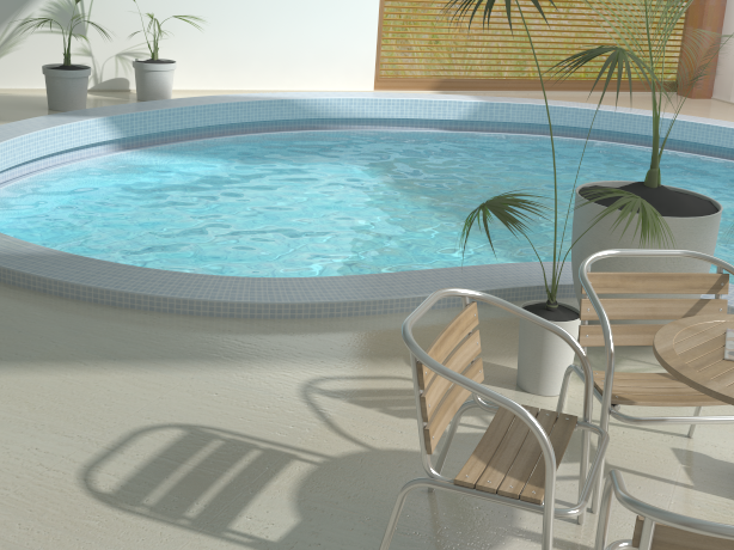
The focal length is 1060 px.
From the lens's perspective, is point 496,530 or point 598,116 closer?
point 496,530

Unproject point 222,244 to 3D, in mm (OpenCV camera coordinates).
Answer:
(-913, -195, 6748)

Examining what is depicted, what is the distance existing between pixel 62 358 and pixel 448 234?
3.52 meters

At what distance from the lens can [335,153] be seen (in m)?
9.54

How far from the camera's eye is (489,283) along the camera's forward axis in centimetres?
528

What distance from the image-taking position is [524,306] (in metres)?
4.31

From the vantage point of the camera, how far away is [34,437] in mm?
3684

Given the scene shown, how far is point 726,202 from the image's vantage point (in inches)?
343

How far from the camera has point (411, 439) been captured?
3835 millimetres

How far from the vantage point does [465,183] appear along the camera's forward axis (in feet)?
28.8

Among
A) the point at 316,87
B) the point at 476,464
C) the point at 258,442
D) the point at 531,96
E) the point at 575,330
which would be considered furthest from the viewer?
the point at 531,96

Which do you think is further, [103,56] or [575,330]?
[103,56]

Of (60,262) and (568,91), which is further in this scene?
(568,91)

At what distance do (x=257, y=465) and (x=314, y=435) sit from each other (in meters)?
0.30

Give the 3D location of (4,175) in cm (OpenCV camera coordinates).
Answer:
(-268, -74, 787)

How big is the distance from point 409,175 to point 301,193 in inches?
47.3

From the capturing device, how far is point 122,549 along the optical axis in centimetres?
309

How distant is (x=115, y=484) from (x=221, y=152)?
20.1 feet

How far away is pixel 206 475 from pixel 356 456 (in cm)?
52

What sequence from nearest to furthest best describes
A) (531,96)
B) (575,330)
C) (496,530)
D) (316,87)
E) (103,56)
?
1. (496,530)
2. (575,330)
3. (103,56)
4. (316,87)
5. (531,96)

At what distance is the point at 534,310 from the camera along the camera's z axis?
4246mm

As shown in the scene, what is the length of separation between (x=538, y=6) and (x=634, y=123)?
7.53 m

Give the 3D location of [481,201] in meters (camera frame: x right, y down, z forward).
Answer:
(0.89, -0.57, 8.22)
